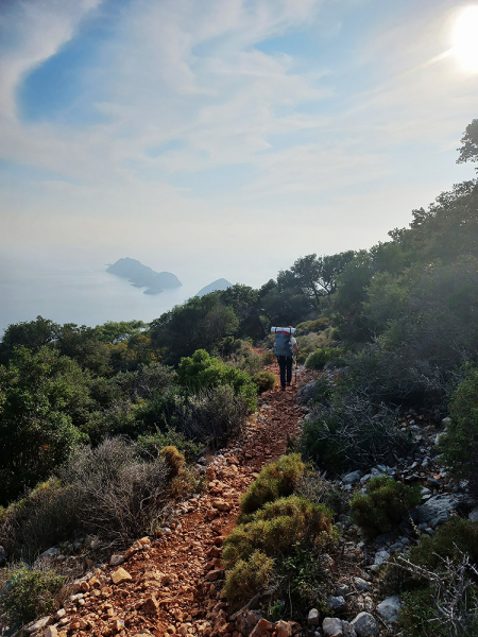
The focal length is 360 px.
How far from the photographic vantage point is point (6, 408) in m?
7.91

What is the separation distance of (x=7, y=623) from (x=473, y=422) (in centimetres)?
464

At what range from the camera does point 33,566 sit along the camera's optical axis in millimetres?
3840

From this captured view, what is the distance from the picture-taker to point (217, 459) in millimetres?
6082

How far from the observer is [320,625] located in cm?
265

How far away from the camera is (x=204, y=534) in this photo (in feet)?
14.0

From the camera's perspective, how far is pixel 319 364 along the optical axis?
40.5 feet

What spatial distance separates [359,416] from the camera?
211 inches

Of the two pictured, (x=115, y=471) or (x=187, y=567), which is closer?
(x=187, y=567)

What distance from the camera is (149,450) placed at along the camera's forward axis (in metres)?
5.87

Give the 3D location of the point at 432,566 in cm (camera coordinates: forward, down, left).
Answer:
(262, 180, -141)

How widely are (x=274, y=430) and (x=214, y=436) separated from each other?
4.21 ft

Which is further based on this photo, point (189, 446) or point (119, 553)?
point (189, 446)

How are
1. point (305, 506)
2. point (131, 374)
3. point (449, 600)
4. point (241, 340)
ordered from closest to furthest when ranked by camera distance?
point (449, 600) → point (305, 506) → point (131, 374) → point (241, 340)

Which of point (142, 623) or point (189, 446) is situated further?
point (189, 446)

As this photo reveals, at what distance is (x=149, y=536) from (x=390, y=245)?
14.7m

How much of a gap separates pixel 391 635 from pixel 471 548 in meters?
0.84

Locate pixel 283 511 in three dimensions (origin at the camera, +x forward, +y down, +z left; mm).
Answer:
(3584, 1917, -438)

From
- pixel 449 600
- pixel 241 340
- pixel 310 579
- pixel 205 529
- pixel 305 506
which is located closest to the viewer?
pixel 449 600

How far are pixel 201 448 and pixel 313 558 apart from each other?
12.4 ft

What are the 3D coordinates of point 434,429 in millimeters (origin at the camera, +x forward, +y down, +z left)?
(4977, 1532, -2705)

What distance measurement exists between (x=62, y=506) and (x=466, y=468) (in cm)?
482

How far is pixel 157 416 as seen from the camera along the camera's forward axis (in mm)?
8344
